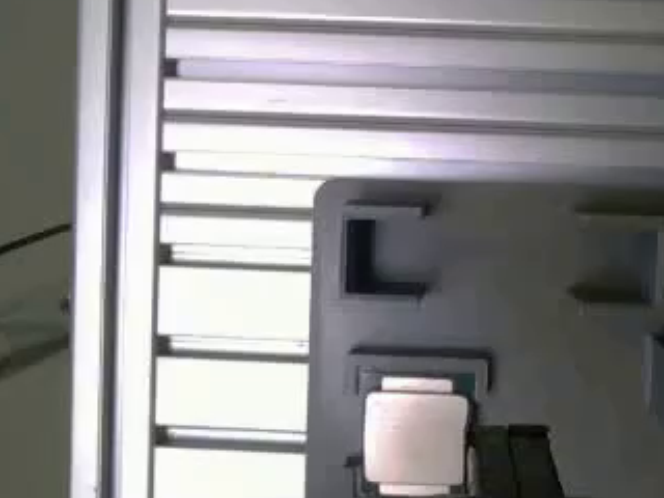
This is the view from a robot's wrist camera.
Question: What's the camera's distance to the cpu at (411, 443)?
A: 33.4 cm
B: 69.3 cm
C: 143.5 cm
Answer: A

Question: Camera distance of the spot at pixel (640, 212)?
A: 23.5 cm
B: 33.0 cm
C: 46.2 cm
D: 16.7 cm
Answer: B

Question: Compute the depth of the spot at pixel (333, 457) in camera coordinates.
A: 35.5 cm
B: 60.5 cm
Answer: A

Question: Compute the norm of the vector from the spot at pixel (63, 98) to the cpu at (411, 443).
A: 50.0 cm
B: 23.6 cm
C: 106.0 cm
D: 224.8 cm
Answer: C

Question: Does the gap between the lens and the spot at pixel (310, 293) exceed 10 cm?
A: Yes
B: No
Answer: A

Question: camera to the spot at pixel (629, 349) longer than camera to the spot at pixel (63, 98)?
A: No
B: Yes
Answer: A

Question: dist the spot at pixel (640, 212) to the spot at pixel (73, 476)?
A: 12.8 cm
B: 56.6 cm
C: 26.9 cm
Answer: C

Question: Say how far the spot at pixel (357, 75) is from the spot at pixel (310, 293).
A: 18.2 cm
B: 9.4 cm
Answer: B

